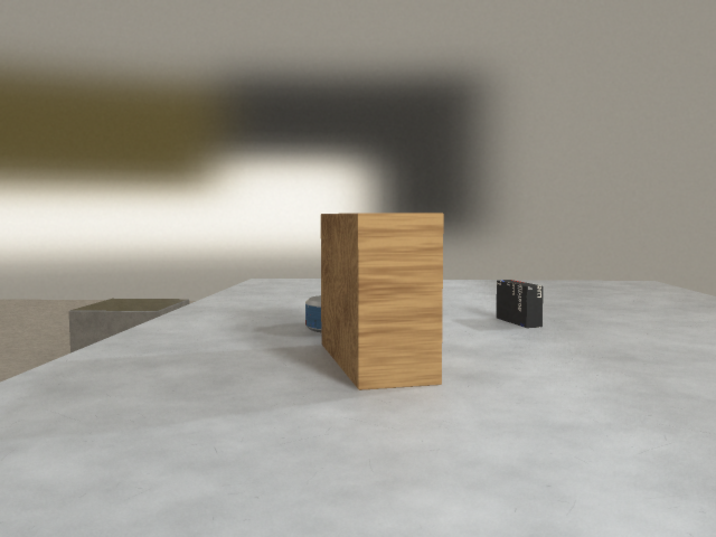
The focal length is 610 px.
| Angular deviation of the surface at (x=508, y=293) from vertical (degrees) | 0° |
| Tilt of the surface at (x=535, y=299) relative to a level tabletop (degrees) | 90° |
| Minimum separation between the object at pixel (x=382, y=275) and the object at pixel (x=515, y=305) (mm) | 187 mm |
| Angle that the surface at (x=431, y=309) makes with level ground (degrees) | 90° |
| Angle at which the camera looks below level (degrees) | 5° |
